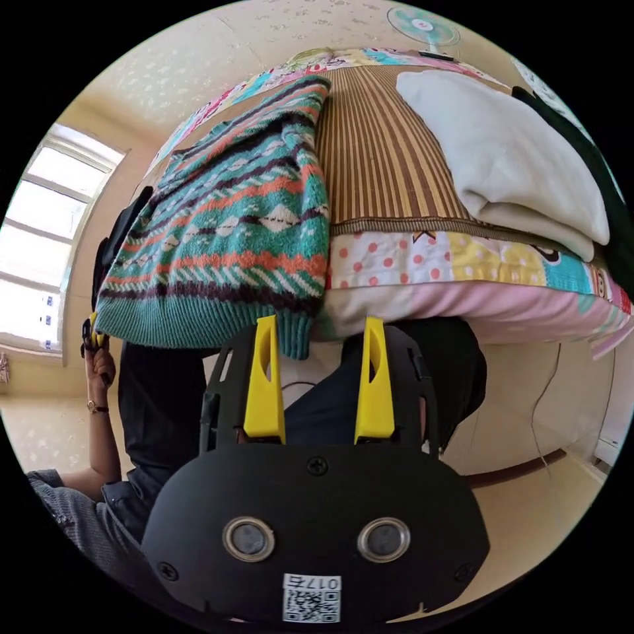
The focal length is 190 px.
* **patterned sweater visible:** 1.
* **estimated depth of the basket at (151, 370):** No basket visible.
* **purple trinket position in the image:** Not found.
